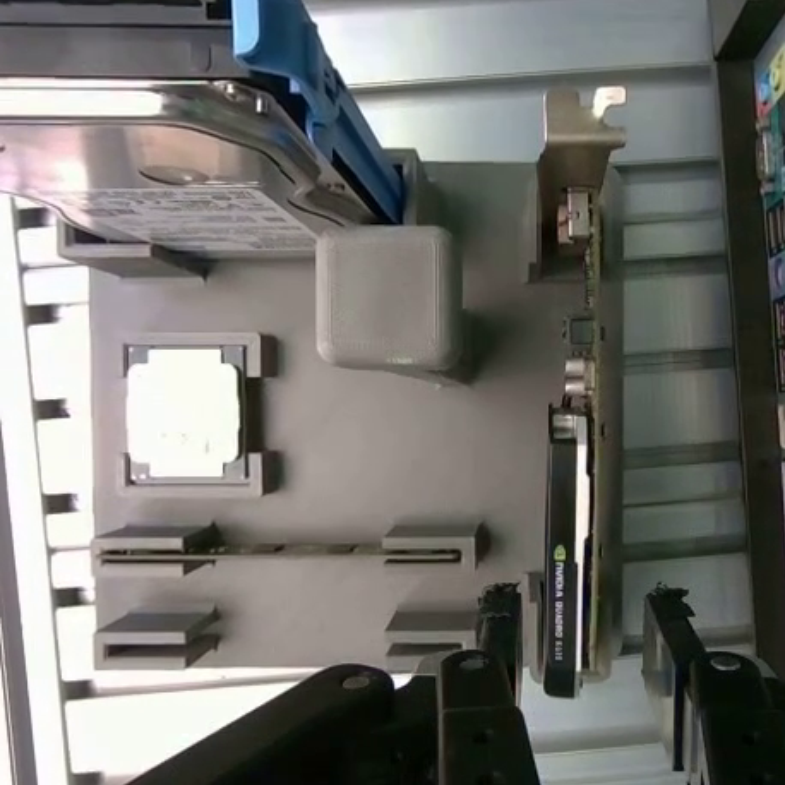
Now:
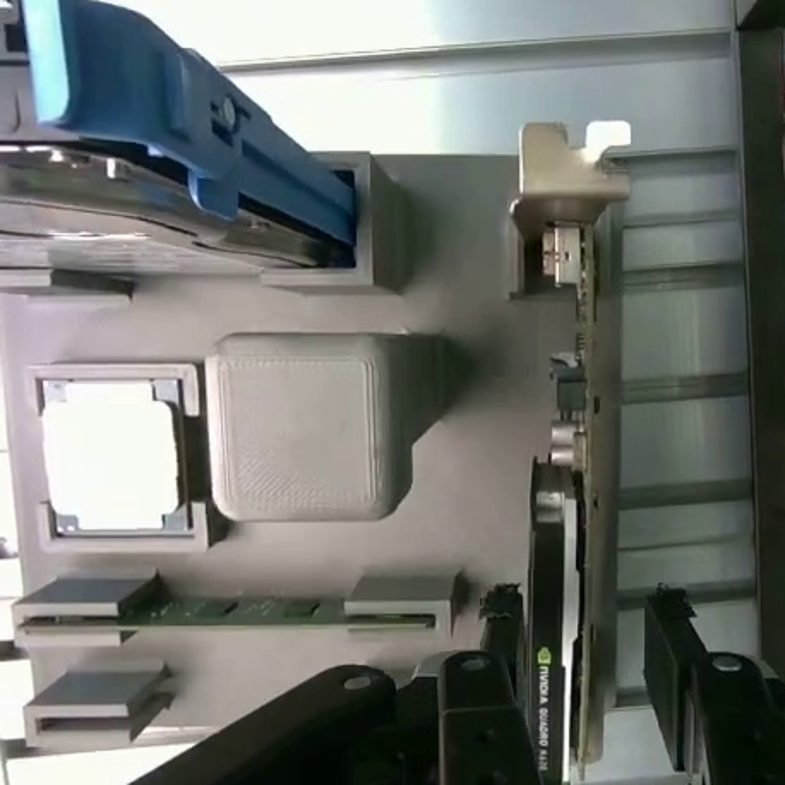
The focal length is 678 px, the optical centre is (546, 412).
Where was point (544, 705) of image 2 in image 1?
[559, 598]
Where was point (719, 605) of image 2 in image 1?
[714, 558]
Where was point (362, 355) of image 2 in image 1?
[433, 233]
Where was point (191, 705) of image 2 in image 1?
[236, 645]
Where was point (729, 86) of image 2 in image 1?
[710, 107]
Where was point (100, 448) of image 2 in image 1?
[174, 404]
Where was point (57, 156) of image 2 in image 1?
[230, 89]
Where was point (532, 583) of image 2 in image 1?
[549, 489]
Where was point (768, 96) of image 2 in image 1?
[742, 112]
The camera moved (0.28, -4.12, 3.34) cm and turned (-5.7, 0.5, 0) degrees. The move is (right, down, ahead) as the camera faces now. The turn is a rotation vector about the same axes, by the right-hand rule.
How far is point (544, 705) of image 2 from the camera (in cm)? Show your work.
In image 1: (559, 598)
Lens distortion: small
Corrected for the turn = (559, 598) rotated by (5.7, -0.5, 0) degrees = (553, 527)
Disparity in y = 527 - 705 = -178 px
Pixels from centre = 527 - 412 = 115 px
Depth = (focal length × move down - pixels from centre × move ahead) / disparity = (678 × (-4.12) - 115 × 3.34) / (-178) = (-2793.36 - 384.1) / (-178) = -3177.46 / (-178) = 17.9 cm
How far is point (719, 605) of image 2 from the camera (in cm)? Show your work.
In image 1: (714, 558)
Lens distortion: small
Corrected for the turn = (714, 558) rotated by (5.7, -0.5, 0) degrees = (705, 488)
Disparity in y = 488 - 605 = -117 px
Pixels from centre = 488 - 412 = 76 px
Depth = (focal length × move down - pixels from centre × move ahead) / disparity = (678 × (-4.12) - 76 × 3.34) / (-117) = (-2793.36 - 253.84) / (-117) = -3047.2 / (-117) = 26.0 cm
